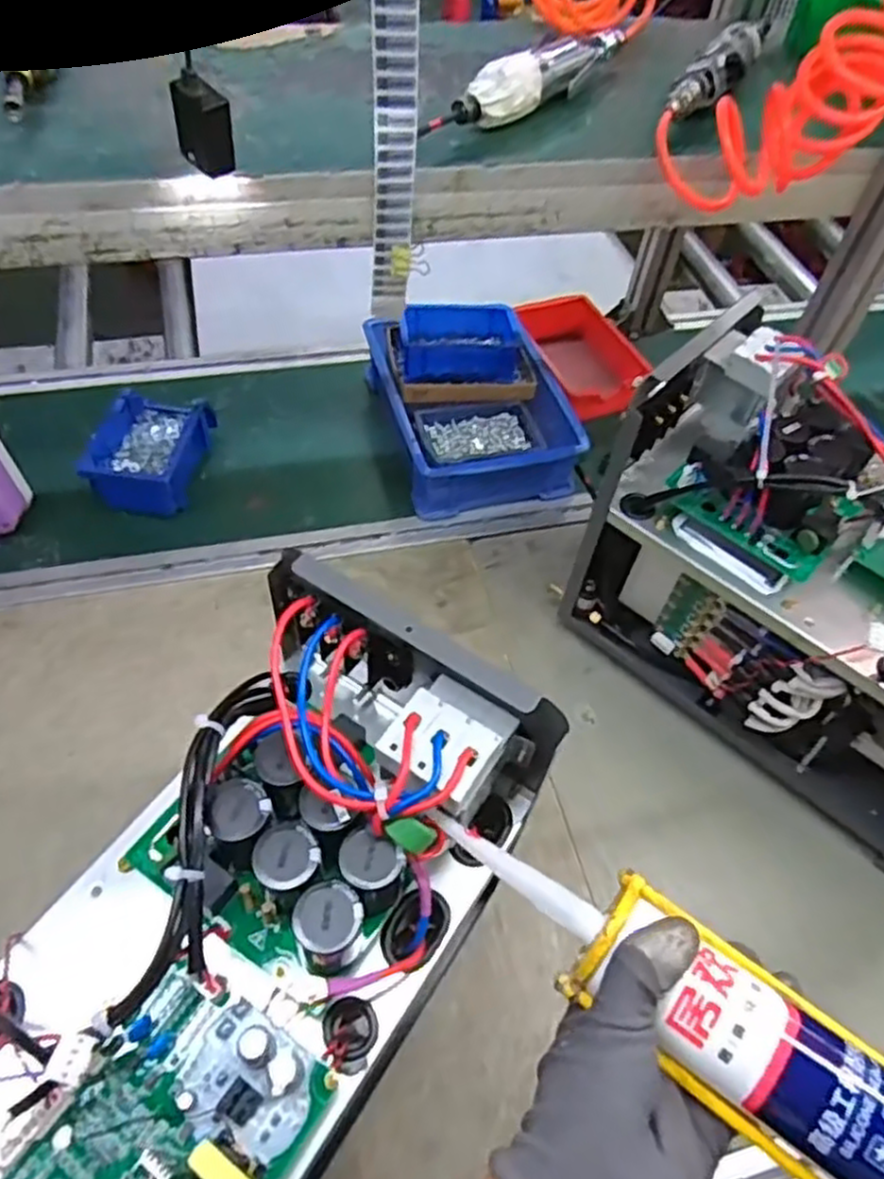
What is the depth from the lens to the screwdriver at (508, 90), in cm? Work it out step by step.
Opposite edges: (417, 134), (625, 32)
Real span across the view: about 19.4 cm
Span in pixels = sqrt((625 - 417)^2 + (134 - 32)^2) = 232 px
Focal length: about 750 px
Depth = focal length * real span / span in pixels = 750 * 19.4 / 232 = 62.7 cm
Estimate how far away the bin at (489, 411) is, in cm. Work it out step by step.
Opposite edges: (363, 324), (573, 490)
Real span across the view: about 33.3 cm
Span in pixels = sqrt((573 - 363)^2 + (490 - 324)^2) = 268 px
Depth = focal length * real span / span in pixels = 750 * 33.3 / 268 = 93.2 cm
